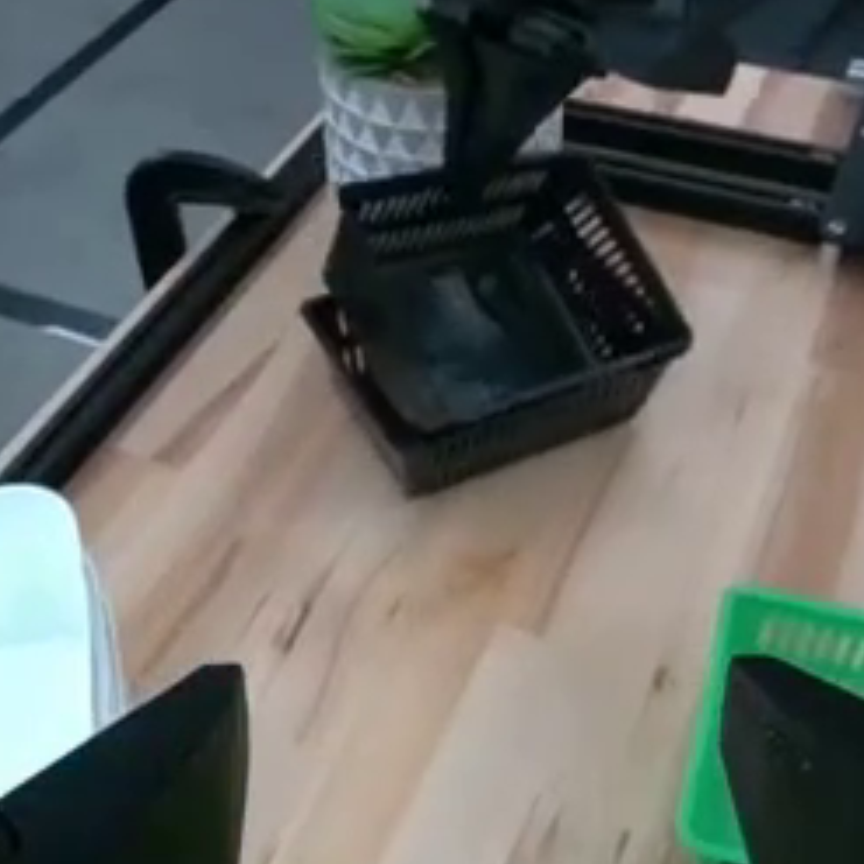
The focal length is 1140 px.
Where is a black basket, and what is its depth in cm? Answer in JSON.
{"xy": [526, 253], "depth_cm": 59.2}
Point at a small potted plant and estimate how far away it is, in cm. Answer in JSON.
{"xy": [379, 85], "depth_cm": 56.5}
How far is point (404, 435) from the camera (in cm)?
51.9
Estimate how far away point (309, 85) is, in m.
2.54
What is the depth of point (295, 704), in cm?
47.6
